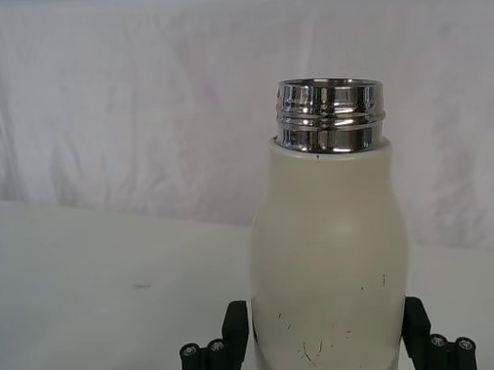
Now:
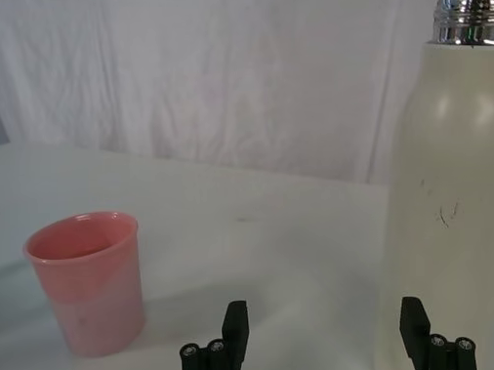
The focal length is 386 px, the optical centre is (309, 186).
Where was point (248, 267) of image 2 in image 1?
[135, 353]
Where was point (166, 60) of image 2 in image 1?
[66, 96]
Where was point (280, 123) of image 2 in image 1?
[196, 165]
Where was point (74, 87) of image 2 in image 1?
out of view
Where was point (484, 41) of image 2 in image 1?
[333, 149]
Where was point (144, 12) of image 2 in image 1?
[38, 44]
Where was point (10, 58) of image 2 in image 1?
out of view
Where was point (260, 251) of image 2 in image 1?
[153, 329]
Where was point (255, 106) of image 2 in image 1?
[167, 147]
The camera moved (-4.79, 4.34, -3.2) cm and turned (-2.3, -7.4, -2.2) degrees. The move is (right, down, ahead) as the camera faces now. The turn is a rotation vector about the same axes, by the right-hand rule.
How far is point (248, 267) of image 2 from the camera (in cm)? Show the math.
Match in image 1: (135, 353)
Lens distortion: small
Without the rotation = (135, 353) rotated by (2.3, 7.4, 2.2) degrees = (189, 322)
Shift in x = 189 - 248 = -59 px
Pixels from centre = 189 - 309 = -120 px
Depth = (focal length · move right - pixels from centre · move ahead) / shift = (386 · (-4.79) - (-120) · (-3.2)) / (-59) = (-1848.94 - 384) / (-59) = -2232.94 / (-59) = 37.8 cm
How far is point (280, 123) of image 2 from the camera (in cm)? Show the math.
Match in image 1: (196, 165)
Lens distortion: small
Without the rotation = (196, 165) rotated by (2.3, 7.4, 2.2) degrees = (249, 147)
Shift in x = 249 - 280 = -31 px
Pixels from centre = 249 - 309 = -60 px
Depth = (focal length · move right - pixels from centre · move ahead) / shift = (386 · (-4.79) - (-60) · (-3.2)) / (-31) = (-1848.94 - 192) / (-31) = -2040.94 / (-31) = 65.8 cm
